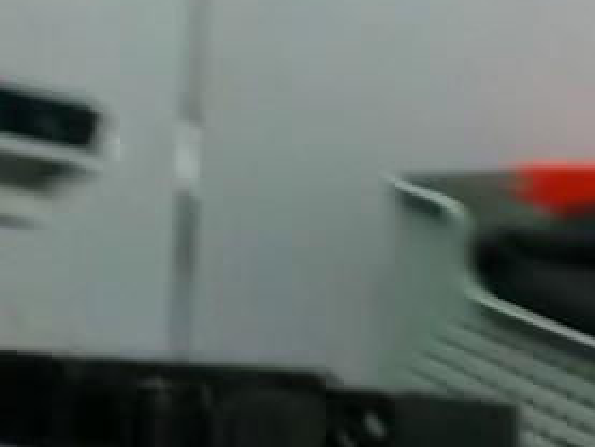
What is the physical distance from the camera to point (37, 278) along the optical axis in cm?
75.3

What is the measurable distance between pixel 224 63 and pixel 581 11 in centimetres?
21.2

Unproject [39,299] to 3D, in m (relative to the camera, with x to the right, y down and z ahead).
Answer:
(-0.150, 0.044, 0.756)

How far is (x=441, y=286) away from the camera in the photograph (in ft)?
1.901

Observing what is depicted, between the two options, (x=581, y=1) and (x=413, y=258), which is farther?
(x=581, y=1)

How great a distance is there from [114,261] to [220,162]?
0.278 feet

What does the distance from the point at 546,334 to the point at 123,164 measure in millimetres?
307

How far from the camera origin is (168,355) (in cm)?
77.6

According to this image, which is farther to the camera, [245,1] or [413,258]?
[245,1]

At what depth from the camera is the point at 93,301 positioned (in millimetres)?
762

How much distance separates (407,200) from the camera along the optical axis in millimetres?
599

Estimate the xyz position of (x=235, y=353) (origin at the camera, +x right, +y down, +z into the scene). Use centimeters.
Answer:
(-3.7, 7.8, 78.1)

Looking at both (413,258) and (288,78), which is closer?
(413,258)

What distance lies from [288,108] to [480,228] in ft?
0.685

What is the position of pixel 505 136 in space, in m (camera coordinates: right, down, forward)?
(0.124, -0.052, 0.774)

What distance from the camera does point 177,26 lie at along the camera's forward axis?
2.402ft

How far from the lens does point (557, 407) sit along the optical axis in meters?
0.530

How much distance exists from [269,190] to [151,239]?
0.246 ft

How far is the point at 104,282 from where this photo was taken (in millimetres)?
761

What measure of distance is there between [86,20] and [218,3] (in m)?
0.074

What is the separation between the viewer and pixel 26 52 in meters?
0.724
